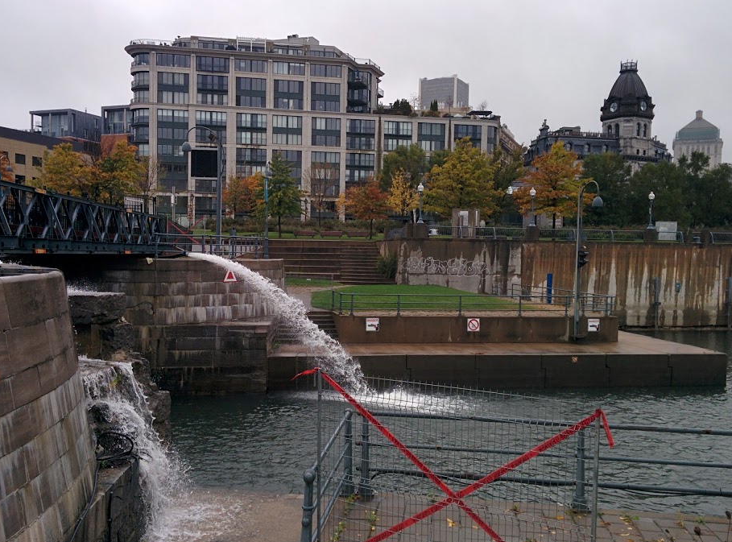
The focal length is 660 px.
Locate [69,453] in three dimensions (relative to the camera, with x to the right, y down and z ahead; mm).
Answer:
(-3619, 2232, 8061)

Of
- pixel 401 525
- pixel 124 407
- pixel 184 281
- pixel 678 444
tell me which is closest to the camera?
pixel 401 525

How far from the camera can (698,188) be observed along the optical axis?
70.2 meters

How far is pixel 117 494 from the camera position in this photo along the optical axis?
905cm

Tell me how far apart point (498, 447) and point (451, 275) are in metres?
25.5

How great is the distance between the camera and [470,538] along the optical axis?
24.5 ft

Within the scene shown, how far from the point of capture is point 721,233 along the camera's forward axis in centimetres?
4255

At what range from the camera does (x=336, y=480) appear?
7.94m

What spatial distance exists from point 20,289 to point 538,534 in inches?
256

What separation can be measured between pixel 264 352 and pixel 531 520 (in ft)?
48.4

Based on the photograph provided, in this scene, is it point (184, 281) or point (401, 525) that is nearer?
point (401, 525)

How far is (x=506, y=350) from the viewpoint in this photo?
23754 millimetres

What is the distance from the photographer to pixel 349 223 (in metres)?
62.5

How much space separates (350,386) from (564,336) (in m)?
9.31

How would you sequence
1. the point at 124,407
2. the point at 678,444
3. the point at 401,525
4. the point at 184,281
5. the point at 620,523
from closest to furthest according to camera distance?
the point at 401,525 → the point at 620,523 → the point at 124,407 → the point at 678,444 → the point at 184,281

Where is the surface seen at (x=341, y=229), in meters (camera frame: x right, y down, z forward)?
(-2.11, -3.59, 57.99)

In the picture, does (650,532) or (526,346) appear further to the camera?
(526,346)

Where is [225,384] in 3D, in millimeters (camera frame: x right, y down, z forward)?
(-4629, 3729, 21749)

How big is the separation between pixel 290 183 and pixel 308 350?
112ft

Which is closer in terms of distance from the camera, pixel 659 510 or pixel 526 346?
pixel 659 510

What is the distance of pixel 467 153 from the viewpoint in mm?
55350

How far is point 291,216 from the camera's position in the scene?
64.3 meters

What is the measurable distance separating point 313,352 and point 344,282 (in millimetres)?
16203
